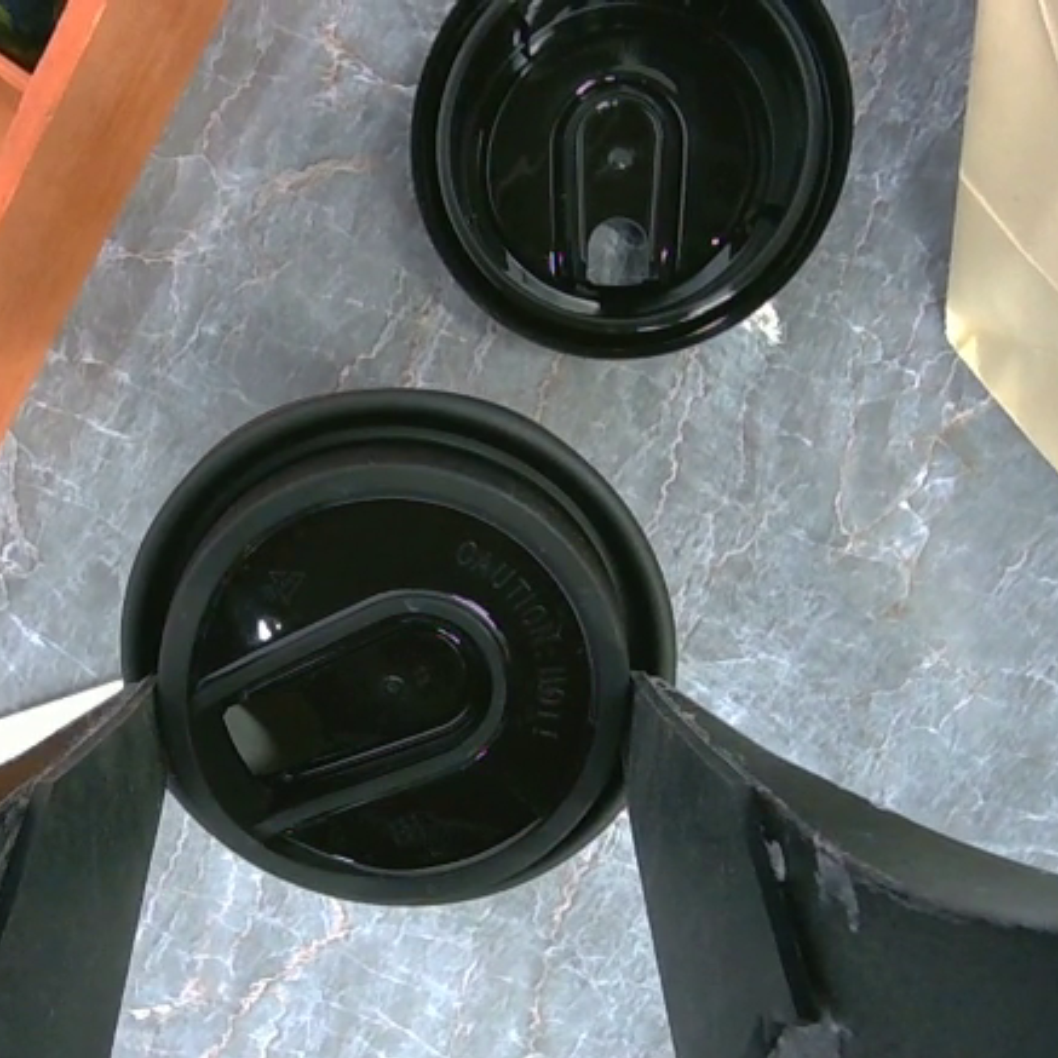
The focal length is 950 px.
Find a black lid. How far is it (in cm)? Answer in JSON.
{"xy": [630, 163], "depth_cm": 21.2}
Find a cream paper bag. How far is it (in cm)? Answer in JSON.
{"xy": [1056, 301], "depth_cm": 21.3}
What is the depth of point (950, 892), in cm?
6.9
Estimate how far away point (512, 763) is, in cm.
14.8
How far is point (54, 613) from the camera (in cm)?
26.3
